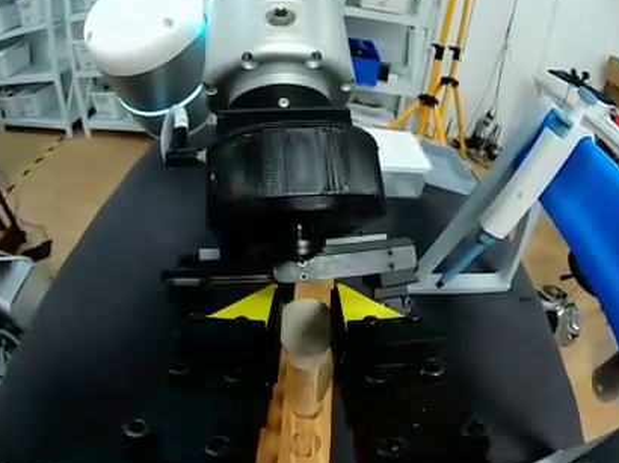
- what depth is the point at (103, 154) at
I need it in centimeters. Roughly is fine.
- 183 centimeters
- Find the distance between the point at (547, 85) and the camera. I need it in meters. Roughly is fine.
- 1.60 meters
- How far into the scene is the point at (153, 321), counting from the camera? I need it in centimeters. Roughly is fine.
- 33 centimeters
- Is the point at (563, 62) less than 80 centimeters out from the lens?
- No
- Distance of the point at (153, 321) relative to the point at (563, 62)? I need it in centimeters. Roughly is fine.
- 315 centimeters
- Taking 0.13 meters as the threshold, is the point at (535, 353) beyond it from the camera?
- Yes
